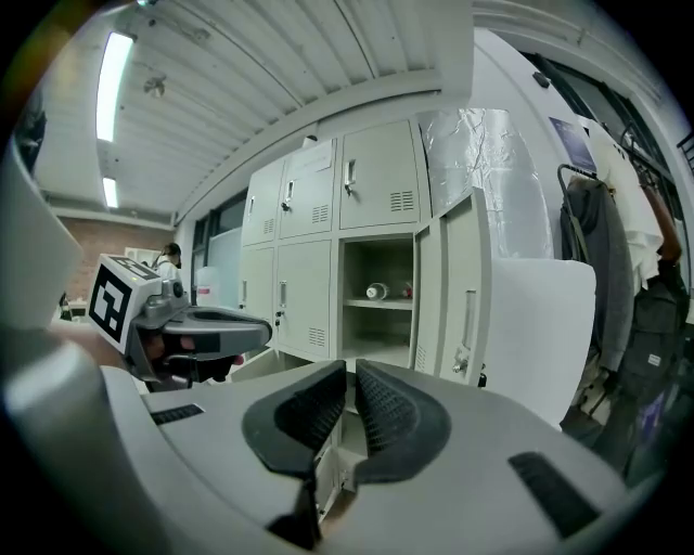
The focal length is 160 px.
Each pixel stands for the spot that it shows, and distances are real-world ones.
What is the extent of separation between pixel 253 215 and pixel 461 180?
95.9cm

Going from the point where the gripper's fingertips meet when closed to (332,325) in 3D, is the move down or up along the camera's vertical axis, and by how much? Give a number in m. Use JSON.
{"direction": "down", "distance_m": 0.106}

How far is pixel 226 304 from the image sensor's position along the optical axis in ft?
7.390

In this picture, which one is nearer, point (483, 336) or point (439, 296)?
point (483, 336)

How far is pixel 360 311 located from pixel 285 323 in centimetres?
38.2

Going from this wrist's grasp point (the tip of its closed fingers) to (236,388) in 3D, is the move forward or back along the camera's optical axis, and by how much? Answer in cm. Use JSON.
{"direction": "back", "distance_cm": 5.1}

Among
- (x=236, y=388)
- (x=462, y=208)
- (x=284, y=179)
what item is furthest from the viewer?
(x=284, y=179)

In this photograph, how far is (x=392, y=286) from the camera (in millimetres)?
828

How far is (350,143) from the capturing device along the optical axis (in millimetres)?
542

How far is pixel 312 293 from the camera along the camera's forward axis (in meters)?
0.591

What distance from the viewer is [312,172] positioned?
61.2 centimetres

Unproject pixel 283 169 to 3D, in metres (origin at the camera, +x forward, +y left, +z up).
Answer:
(0.691, 0.326, 0.544)

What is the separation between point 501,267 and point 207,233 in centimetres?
402.0

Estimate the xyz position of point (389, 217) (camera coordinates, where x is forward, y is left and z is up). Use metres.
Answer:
(0.481, -0.124, 0.193)

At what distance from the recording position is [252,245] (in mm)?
762

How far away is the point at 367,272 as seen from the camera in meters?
0.875

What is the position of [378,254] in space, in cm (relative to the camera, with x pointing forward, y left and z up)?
(84.9, -15.4, 13.4)

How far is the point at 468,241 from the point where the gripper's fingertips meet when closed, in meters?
0.257

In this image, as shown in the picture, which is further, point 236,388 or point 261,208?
point 261,208

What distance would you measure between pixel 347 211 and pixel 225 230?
3.100 meters

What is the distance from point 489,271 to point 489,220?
1.305 feet

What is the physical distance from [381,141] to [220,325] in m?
0.701

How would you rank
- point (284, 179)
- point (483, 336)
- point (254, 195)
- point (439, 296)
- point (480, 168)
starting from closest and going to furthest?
point (483, 336) < point (439, 296) < point (480, 168) < point (284, 179) < point (254, 195)

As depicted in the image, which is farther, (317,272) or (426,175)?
(317,272)

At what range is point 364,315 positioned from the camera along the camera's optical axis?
93.3 cm

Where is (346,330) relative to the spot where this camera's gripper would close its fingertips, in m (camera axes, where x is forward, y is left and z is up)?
(0.565, 0.006, -0.158)

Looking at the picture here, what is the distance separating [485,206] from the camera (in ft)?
0.619
